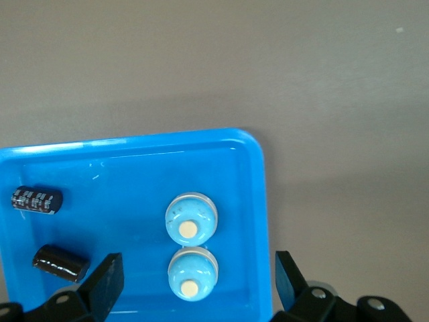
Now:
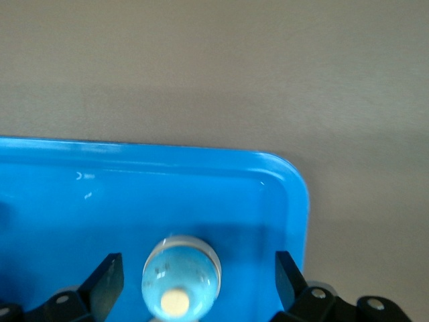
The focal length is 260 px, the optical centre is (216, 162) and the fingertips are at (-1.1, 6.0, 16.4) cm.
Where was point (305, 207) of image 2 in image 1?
[262, 164]
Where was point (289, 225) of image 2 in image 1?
[254, 180]
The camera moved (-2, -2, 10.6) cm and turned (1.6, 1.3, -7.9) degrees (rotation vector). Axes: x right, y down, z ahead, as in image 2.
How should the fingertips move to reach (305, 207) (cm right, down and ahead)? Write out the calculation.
Match in image 1: (262, 164)
Lens distortion: small
Corrected for the turn = (262, 164) rotated by (-1.6, -1.3, 7.9) degrees = (255, 177)
Disparity in x = 255 - 305 = -50 px
Pixels from centre = 255 - 216 = 39 px
Depth = (focal length * move right - pixels from centre * move ahead) / disparity = (260 * (-2) - 39 * 10.6) / (-50) = (-520 - 413.4) / (-50) = -933.4 / (-50) = 18.7 cm
Right of the camera = (x - centre x) * depth / focal length = (305 - 216) * 18.7 / 260 = 6.4 cm
Down from the camera = (y - centre y) * depth / focal length = (207 - 162) * 18.7 / 260 = 3.2 cm
From the fingertips = (right, down, depth) - fingertips = (6.4, 3.2, 18.7) - (-1.1, 6.0, 16.4) = (7.5, -2.8, 2.3) cm
Would the fingertips close on that exact spot? no
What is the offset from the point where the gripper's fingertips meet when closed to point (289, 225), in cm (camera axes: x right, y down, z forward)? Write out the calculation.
Match in image 1: (254, 180)
Lens distortion: small
Corrected for the turn = (254, 180) rotated by (-1.6, -1.3, 7.9) degrees = (245, 192)
Disparity in x = 245 - 289 = -44 px
Pixels from centre = 245 - 216 = 29 px
Depth = (focal length * move right - pixels from centre * move ahead) / disparity = (260 * (-2) - 29 * 10.6) / (-44) = (-520 - 307.4) / (-44) = -827.4 / (-44) = 18.8 cm
Right of the camera = (x - centre x) * depth / focal length = (289 - 216) * 18.8 / 260 = 5.3 cm
Down from the camera = (y - centre y) * depth / focal length = (225 - 162) * 18.8 / 260 = 4.6 cm
From the fingertips = (right, down, depth) - fingertips = (5.3, 4.6, 18.8) - (-1.1, 6.0, 16.4) = (6.4, -1.4, 2.4) cm
Would the fingertips close on that exact spot? no
